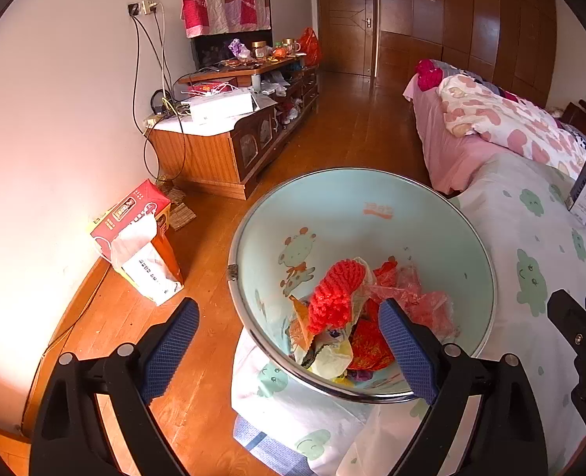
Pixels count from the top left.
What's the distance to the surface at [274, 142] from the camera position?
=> About 124.5 centimeters.
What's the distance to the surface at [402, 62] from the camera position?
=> About 225.7 centimeters.
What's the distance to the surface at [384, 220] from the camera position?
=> About 27.0 centimeters.
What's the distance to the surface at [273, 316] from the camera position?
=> About 25.3 centimeters.
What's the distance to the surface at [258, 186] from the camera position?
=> About 116.6 centimeters.
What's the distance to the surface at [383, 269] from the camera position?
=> About 28.6 centimeters.
